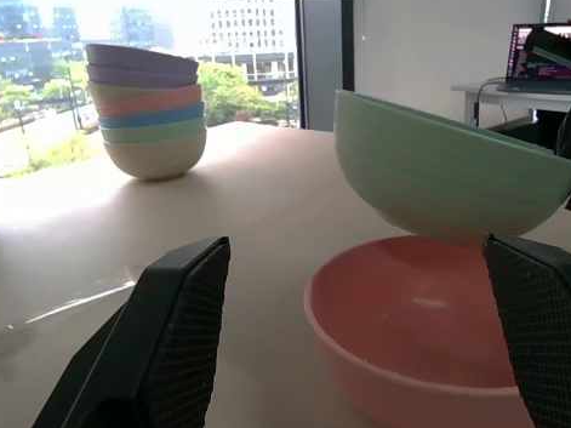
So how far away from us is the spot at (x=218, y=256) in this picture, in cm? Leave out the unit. 9.6
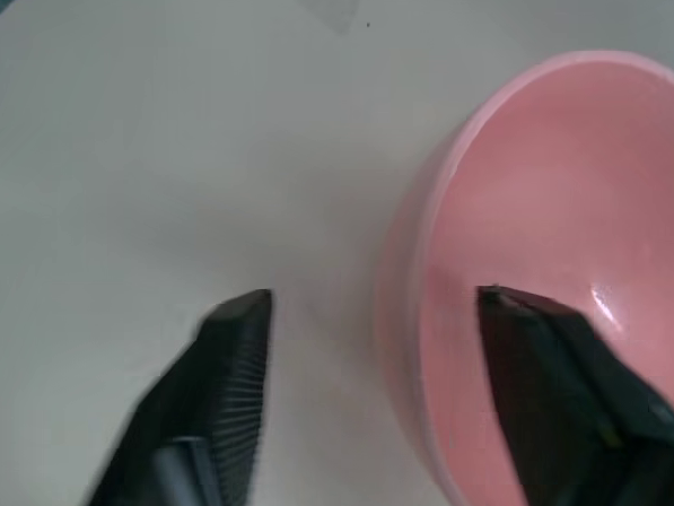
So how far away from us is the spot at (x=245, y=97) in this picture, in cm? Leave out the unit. 13.4
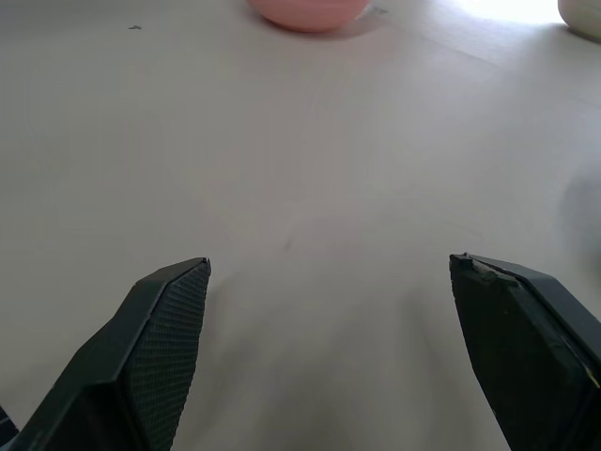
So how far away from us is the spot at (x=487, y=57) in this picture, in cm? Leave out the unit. 32.4
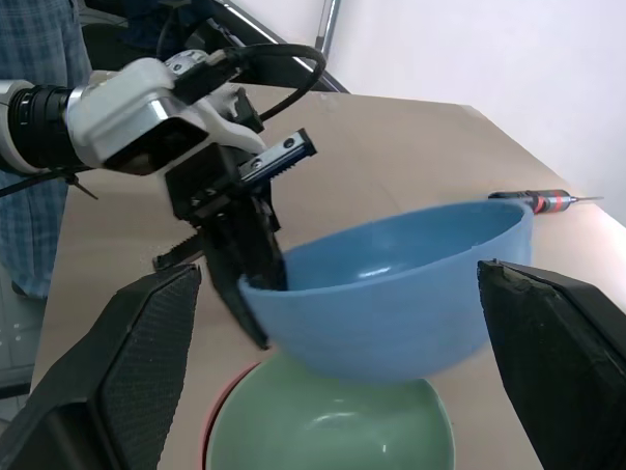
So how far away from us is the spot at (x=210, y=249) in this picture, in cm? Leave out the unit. 23.0
